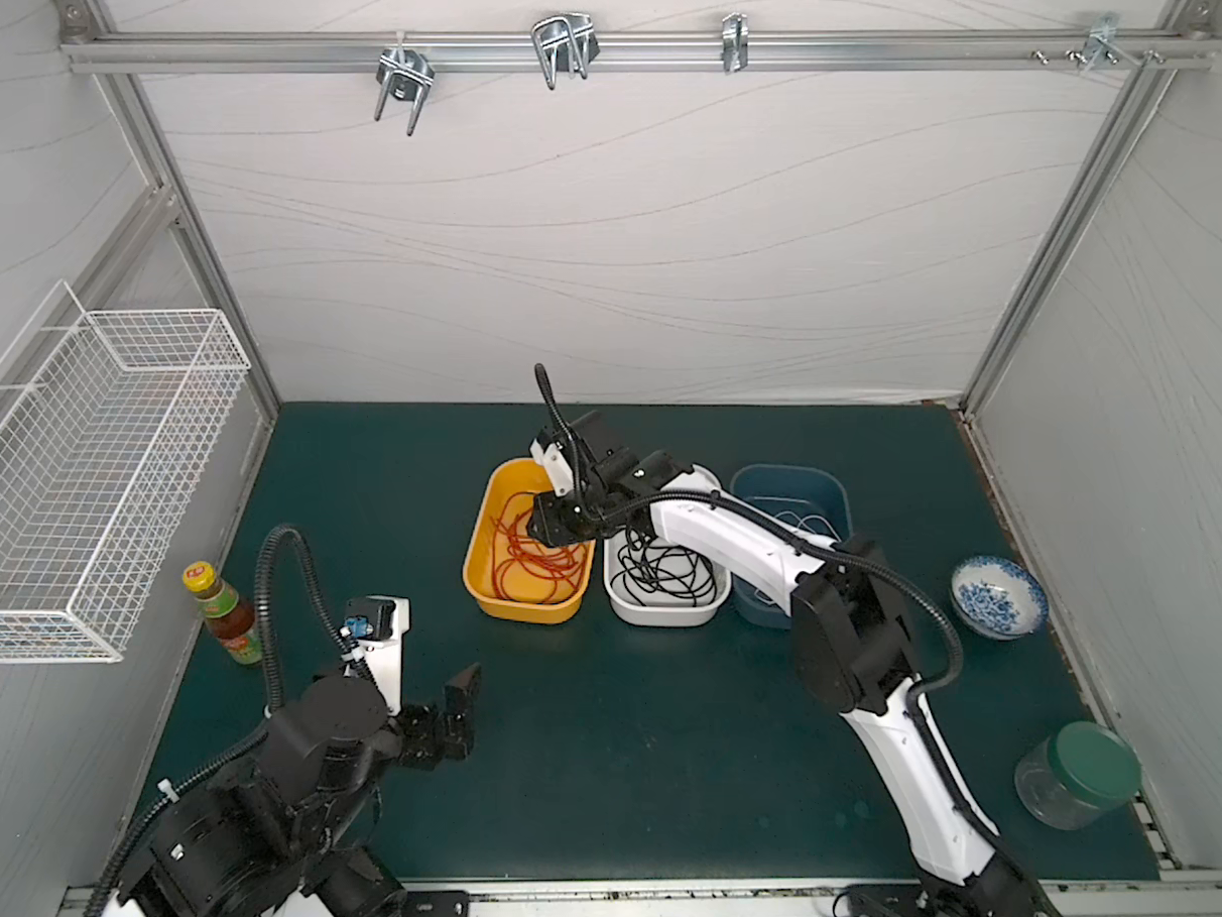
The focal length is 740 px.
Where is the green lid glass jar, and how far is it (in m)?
(1081, 777), 0.745 m
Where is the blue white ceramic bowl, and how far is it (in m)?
(991, 596), 0.992 m
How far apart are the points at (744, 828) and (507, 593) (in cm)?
41.0
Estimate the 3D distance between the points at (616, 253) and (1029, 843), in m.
0.883
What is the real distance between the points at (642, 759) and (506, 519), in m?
0.388
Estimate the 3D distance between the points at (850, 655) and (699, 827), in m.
0.345
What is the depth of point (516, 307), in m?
1.110
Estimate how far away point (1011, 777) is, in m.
0.845
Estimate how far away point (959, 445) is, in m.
1.201
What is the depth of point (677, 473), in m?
0.729
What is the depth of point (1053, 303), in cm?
108.7
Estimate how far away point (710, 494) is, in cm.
67.9
